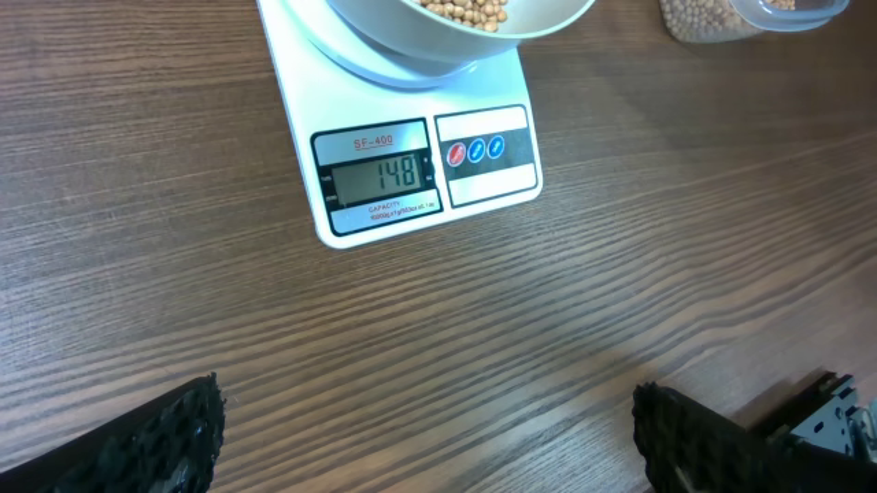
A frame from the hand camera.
> If I want the fingers aimed exactly at the scale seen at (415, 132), how do I shift them without going forward in centimeters?
1.4 cm left, 2.0 cm up
> How much more forward travel do the fingers need to be level with the bowl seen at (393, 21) in centimeters?
13.6 cm
> From the wrist cam's point of view, where is the bowl relative to the gripper's aim, horizontally and vertically in centimeters?
1.9 cm left, 7.6 cm up
